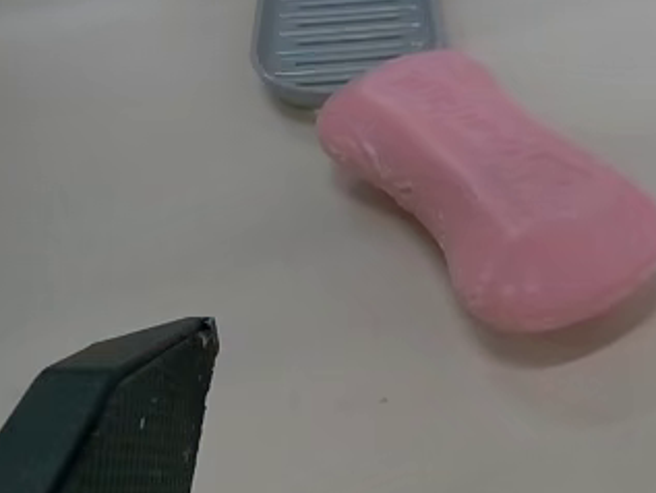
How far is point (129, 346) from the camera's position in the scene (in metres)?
0.089

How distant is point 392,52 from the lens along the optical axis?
0.236m

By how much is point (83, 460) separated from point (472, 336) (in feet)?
0.363

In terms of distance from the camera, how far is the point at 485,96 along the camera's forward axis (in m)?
0.189

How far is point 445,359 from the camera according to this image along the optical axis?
163 mm

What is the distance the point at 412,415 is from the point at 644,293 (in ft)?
0.189

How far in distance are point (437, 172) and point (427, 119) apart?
0.052ft

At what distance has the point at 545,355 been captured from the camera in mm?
160

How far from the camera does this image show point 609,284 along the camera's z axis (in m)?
0.151

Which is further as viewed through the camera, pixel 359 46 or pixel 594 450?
pixel 359 46

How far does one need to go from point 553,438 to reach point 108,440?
98mm

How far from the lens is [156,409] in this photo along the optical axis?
0.084m

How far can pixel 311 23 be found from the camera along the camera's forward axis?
0.251 meters

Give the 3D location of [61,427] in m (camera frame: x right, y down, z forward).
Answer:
(-0.022, 0.015, 0.070)

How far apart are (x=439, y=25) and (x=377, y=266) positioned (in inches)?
3.71

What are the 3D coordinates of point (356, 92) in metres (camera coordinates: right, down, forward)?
(0.007, -0.037, 0.195)

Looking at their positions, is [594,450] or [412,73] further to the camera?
[412,73]

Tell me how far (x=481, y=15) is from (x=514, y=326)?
0.437 feet

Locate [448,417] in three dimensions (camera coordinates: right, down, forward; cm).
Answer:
(2.3, 3.3, 15.3)

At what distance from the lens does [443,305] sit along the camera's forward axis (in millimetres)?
173
